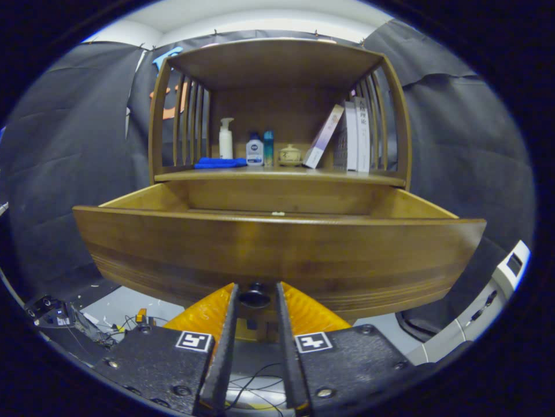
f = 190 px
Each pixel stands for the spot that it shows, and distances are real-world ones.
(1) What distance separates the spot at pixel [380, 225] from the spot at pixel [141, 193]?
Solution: ~36.2 cm
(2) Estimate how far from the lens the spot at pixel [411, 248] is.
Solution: ~14.3 cm
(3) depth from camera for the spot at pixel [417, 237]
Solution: ~13.9 cm
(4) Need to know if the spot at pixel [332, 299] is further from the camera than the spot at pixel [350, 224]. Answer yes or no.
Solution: Yes
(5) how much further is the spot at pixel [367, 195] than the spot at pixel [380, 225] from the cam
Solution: ~29.0 cm
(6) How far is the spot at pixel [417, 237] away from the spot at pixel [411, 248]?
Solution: ~1.3 cm
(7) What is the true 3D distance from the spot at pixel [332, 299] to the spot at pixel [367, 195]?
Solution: ~34.2 cm
